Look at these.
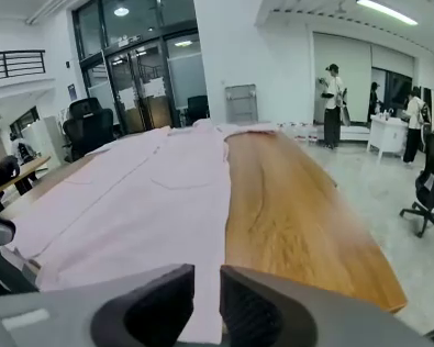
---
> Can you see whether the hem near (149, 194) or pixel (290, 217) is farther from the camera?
I'd go with the hem near (149, 194).
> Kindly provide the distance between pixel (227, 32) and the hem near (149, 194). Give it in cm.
Somewhere around 397.4 cm.
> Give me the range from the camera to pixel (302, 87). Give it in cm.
327.4 cm or so.
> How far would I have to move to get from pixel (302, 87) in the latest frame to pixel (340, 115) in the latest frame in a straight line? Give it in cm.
99.1 cm or so.
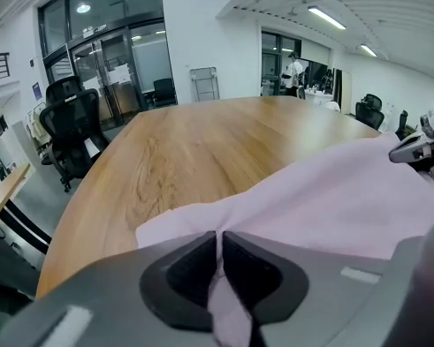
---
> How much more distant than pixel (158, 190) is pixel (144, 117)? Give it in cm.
Pixel (144, 117) is farther by 36.3 cm.
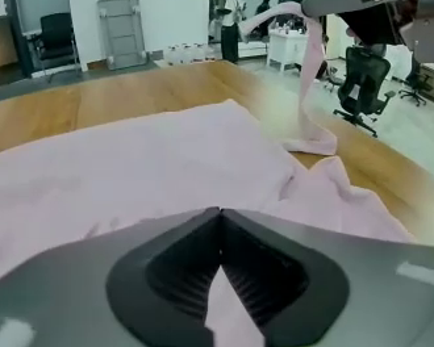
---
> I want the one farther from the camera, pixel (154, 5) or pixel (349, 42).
It's pixel (349, 42).
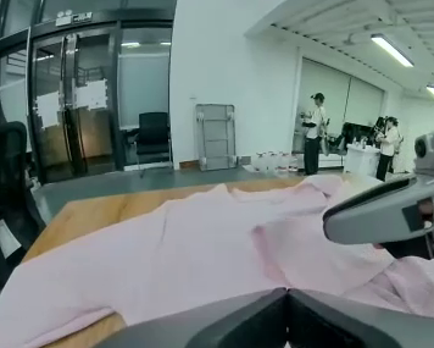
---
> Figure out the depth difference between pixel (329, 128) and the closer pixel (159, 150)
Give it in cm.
87.4 cm more distance.
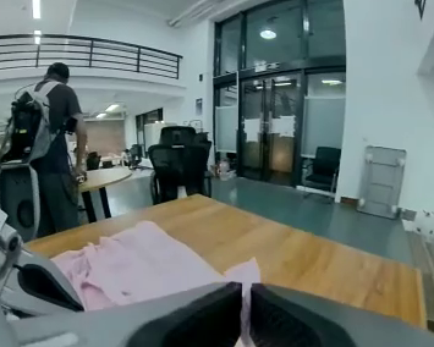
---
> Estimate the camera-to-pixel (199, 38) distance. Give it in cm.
It's about 483.2 cm away.
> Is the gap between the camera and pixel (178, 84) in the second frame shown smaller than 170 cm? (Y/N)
N
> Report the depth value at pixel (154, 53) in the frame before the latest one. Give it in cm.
Looks like 307.7 cm.
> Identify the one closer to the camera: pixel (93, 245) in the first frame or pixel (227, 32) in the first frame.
Pixel (93, 245) in the first frame is nearer.
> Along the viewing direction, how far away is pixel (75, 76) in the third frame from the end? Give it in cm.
About 241.3 cm from the camera.
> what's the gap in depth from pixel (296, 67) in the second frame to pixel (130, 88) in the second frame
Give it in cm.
by 43.7 cm
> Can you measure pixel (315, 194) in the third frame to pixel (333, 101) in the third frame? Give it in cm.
The distance is about 328.5 cm.
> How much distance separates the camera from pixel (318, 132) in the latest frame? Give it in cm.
Pixel (318, 132) in the latest frame sits about 333.3 cm away.
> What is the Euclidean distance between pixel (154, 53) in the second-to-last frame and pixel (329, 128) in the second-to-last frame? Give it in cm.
I get 406.8 cm.
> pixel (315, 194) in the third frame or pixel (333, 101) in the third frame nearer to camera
I'd say pixel (315, 194) in the third frame.
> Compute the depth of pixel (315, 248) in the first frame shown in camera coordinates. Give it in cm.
It's 18.2 cm away.
